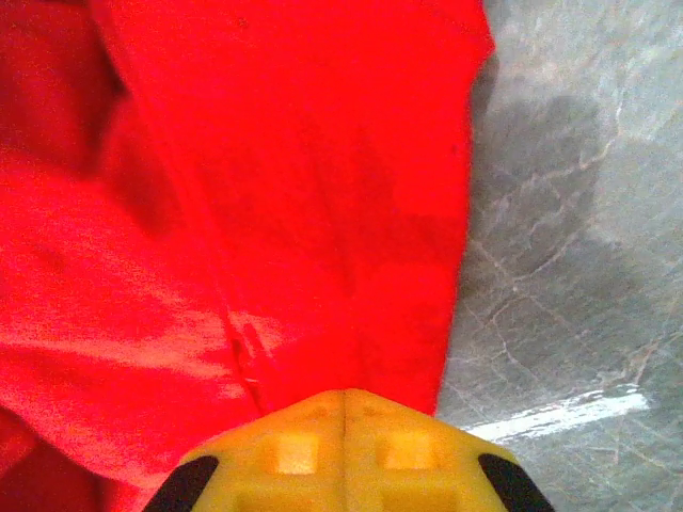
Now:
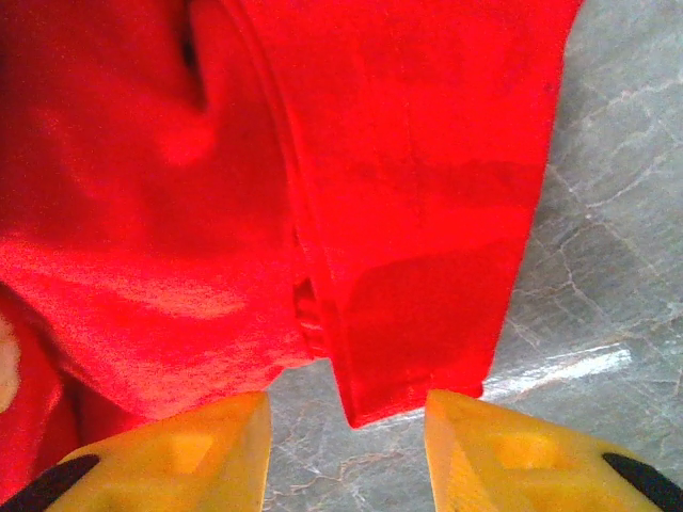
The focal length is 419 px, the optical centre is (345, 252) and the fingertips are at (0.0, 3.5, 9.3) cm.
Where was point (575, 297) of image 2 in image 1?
[511, 365]
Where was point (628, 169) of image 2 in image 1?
[545, 245]
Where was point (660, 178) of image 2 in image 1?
[575, 254]
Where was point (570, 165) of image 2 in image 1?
[493, 242]
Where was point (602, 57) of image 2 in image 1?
[511, 144]
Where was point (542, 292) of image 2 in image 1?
[480, 360]
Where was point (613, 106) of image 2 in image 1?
[525, 188]
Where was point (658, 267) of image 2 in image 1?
[584, 337]
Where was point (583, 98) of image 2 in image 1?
[498, 181]
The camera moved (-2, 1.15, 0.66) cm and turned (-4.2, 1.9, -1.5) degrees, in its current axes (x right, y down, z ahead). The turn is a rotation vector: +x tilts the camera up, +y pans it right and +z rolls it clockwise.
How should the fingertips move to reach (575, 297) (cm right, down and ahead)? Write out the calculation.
Same point in image 1: (511, 365)
Lens distortion: small
With the camera's turn undone = (511, 365) rotated by (4.2, -1.9, 1.5) degrees = (490, 335)
Shift in x = 490 - 575 = -85 px
Pixels from centre = 490 - 345 = 145 px
Depth = (focal length * move right - pixels from centre * move ahead) / shift = (419 * (-2) - 145 * 0.66) / (-85) = (-838 - 95.7) / (-85) = -933.7 / (-85) = 11.0 cm
Right of the camera = (x - centre x) * depth / focal length = (575 - 345) * 11.0 / 419 = 6.0 cm
Down from the camera = (y - centre y) * depth / focal length = (297 - 252) * 11.0 / 419 = 1.2 cm
Offset = (right, down, depth) - fingertips = (6.0, 1.2, 11.0) - (0.0, 3.5, 9.3) = (6.0, -2.3, 1.7) cm
Between the fingers? no
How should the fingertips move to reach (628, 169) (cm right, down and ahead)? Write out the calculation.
Same point in image 1: (545, 245)
Lens distortion: small
With the camera's turn undone = (545, 245) rotated by (4.2, -1.9, 1.5) degrees = (529, 220)
Shift in x = 529 - 628 = -99 px
Pixels from centre = 529 - 345 = 184 px
Depth = (focal length * move right - pixels from centre * move ahead) / shift = (419 * (-2) - 184 * 0.66) / (-99) = (-838 - 121.44) / (-99) = -959.44 / (-99) = 9.7 cm
Right of the camera = (x - centre x) * depth / focal length = (628 - 345) * 9.7 / 419 = 6.6 cm
Down from the camera = (y - centre y) * depth / focal length = (169 - 252) * 9.7 / 419 = -1.9 cm
Offset = (right, down, depth) - fingertips = (6.6, -1.9, 9.7) - (0.0, 3.5, 9.3) = (6.6, -5.4, 0.4) cm
Between the fingers? no
